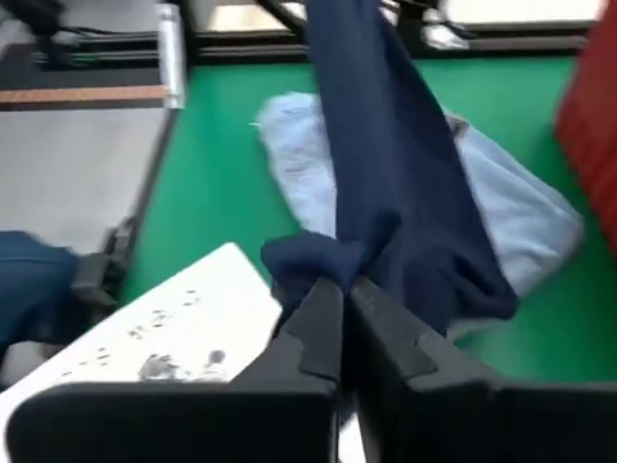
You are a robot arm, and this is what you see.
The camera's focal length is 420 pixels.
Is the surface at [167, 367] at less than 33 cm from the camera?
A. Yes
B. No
B. No
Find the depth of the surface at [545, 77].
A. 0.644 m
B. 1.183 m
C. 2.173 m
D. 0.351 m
A. 0.644 m
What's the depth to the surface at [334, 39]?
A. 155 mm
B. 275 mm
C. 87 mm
A. 155 mm
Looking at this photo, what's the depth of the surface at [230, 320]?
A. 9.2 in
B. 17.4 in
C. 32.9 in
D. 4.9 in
B. 17.4 in
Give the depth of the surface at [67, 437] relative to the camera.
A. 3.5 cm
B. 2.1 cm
A. 3.5 cm
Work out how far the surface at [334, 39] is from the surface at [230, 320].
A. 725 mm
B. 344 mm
B. 344 mm
